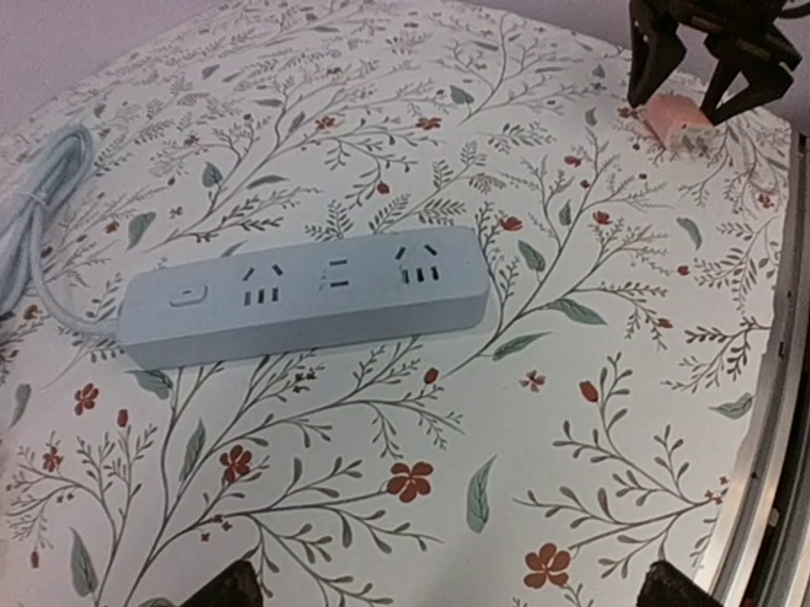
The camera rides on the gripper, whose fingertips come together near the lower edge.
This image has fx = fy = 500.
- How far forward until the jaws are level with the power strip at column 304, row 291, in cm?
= 13.3
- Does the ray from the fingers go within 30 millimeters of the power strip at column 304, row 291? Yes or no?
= no
